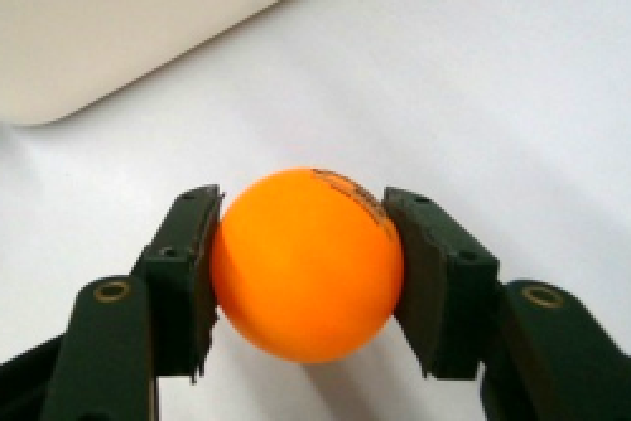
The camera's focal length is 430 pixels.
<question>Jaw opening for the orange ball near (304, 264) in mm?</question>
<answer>32 millimetres</answer>
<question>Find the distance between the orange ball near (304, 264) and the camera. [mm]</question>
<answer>66 millimetres</answer>
